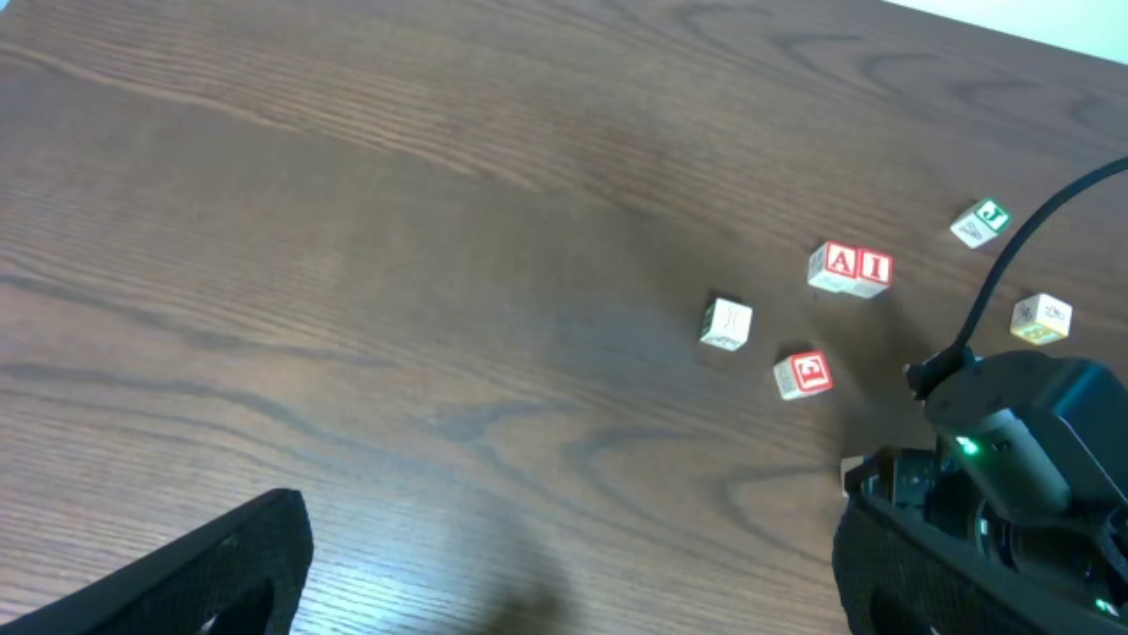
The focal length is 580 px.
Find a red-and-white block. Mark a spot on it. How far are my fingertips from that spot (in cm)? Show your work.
Where the fingertips would meet: at (562, 521), depth: about 9.5 cm
Red-and-white block: at (852, 270), depth: about 48.2 cm
Ahead = object depth - fingertip depth = 48.2 - 9.5 = 38.7 cm
Right of the fingertips: about 24.1 cm
Down from the fingertips: about -7.4 cm
Straight-line distance = sqrt(ahead^2 + right^2 + down^2) = sqrt(38.7^2 + 24.1^2 + (-7.4)^2) = 46.2 cm
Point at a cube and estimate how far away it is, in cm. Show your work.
Pixel: (727, 325)
Edge pixels: (720, 346), (734, 302)
Size in the image = sqrt((734 - 720)^2 + (346 - 302)^2) = 46 px
Actual size: about 3.7 cm
Depth = focal length * actual size / size in the image = 580 * 3.7 / 46 = 46.7 cm
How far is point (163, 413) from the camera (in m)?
0.415
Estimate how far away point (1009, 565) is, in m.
0.277
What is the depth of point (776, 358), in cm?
48.2
